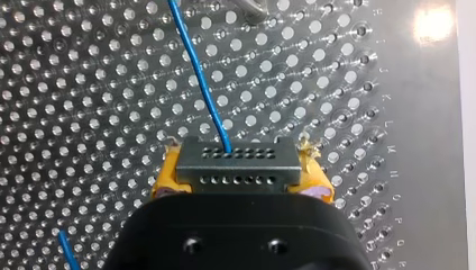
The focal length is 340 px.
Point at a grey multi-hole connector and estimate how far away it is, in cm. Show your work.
Position in the image: (259, 169)
Endpoints: (177, 164), (299, 164)
Size in pixels = 299 - 177 = 122 px
Real size ≈ 4.3 cm
Depth = focal length × real size / size in pixels = 340 × 4.3 / 122 = 12.0 cm
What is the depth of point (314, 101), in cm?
26.2
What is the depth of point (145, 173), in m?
0.308
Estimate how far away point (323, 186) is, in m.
0.118
